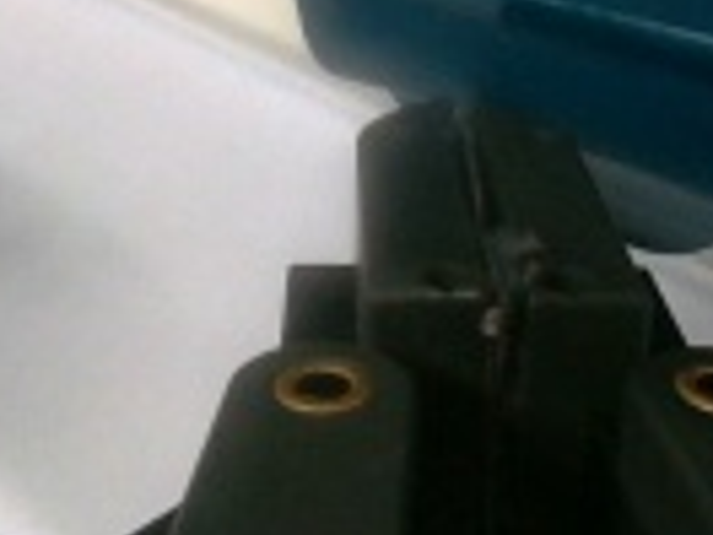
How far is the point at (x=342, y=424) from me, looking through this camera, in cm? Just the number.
7.0
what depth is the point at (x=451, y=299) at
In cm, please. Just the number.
7.7
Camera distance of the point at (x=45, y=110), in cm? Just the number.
23.8
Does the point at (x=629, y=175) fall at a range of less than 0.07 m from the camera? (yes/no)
no
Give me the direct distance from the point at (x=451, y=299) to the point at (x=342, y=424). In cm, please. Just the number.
1.2
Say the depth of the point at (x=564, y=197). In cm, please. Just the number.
8.4
